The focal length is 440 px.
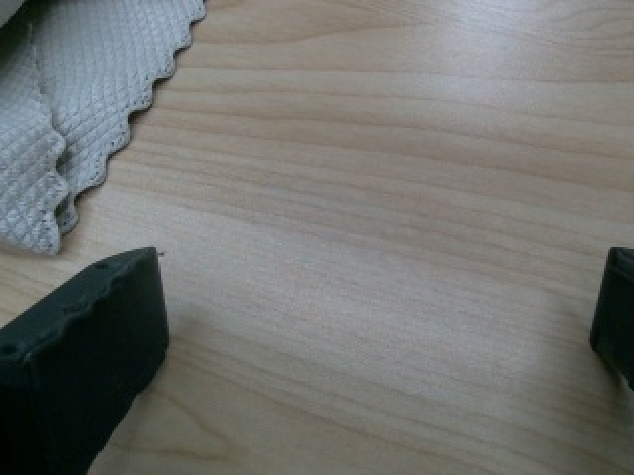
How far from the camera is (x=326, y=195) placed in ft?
0.37

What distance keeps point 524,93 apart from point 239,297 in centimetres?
9.9

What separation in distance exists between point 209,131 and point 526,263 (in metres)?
0.09

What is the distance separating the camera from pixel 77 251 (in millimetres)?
110

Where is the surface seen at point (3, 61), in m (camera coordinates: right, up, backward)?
(-0.094, 0.053, -0.136)

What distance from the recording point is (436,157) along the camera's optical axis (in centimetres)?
11.6

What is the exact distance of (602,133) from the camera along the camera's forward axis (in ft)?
0.38

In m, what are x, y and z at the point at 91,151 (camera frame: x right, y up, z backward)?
(-0.062, 0.024, -0.123)

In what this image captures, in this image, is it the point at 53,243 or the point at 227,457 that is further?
the point at 53,243

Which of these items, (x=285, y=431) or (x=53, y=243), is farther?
(x=53, y=243)

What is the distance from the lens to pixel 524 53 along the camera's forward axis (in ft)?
0.43

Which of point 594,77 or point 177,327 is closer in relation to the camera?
point 177,327

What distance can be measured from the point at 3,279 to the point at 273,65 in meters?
0.09

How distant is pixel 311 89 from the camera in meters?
0.13

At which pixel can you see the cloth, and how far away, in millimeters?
(27,109), 126 millimeters

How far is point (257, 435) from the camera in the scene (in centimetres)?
8.8

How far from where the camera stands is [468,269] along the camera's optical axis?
0.10 meters

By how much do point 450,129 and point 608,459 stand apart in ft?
0.28
